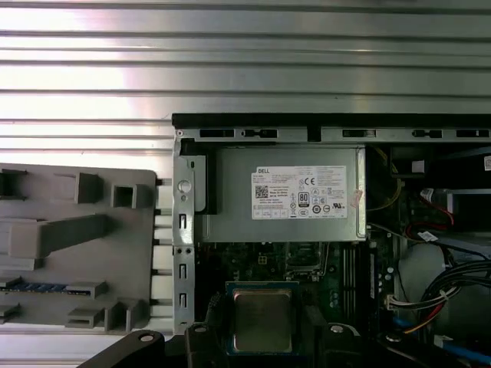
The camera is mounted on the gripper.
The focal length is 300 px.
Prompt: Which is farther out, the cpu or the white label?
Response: The white label is more distant.

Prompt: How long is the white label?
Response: Looks like 77mm.

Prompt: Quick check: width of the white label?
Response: Approximately 43mm.

